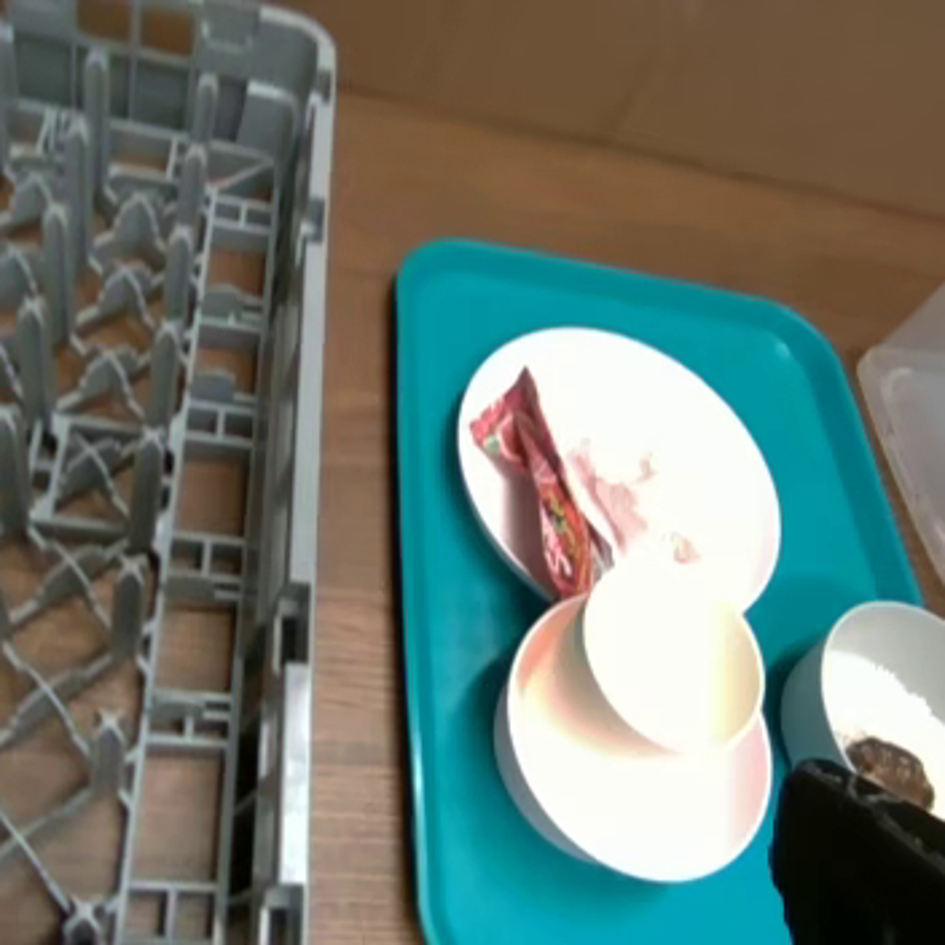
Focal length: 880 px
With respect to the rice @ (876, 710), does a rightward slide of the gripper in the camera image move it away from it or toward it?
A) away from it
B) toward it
B
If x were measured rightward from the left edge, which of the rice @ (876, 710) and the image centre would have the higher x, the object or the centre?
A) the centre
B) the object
B
